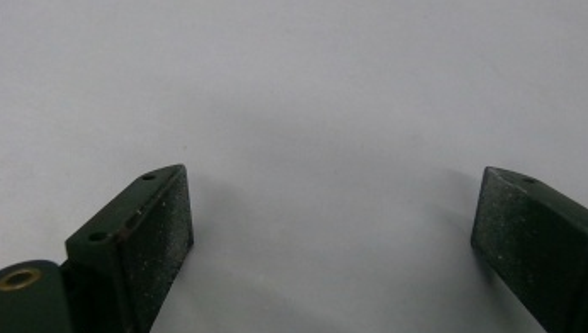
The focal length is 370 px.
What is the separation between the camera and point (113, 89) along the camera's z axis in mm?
128

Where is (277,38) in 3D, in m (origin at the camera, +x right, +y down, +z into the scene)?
(-0.006, -0.048, 0.139)

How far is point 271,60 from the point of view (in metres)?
0.134

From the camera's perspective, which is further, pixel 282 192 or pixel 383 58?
pixel 383 58

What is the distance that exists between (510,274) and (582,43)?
0.113m

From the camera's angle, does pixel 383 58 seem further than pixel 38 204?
Yes

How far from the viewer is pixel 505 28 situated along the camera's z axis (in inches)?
5.59

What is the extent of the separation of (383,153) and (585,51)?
9.2cm

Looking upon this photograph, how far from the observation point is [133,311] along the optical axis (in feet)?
0.211

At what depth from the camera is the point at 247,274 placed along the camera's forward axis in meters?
0.100

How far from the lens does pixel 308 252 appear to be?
0.102 m

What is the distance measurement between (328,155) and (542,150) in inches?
2.73

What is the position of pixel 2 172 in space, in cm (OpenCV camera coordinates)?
(-8.9, 0.2, 11.4)

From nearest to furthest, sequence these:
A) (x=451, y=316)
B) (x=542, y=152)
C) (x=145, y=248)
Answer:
1. (x=145, y=248)
2. (x=451, y=316)
3. (x=542, y=152)

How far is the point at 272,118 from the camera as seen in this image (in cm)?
12.3

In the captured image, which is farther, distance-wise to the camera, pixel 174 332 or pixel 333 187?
pixel 333 187

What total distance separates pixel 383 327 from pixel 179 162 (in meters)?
0.076

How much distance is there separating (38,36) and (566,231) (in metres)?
0.173

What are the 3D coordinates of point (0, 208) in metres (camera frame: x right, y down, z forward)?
(-0.085, 0.012, 0.108)

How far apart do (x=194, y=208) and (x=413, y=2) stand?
0.383 feet

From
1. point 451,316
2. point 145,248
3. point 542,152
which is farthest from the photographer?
point 542,152

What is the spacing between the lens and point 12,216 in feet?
0.352

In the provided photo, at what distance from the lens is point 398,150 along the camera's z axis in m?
0.117
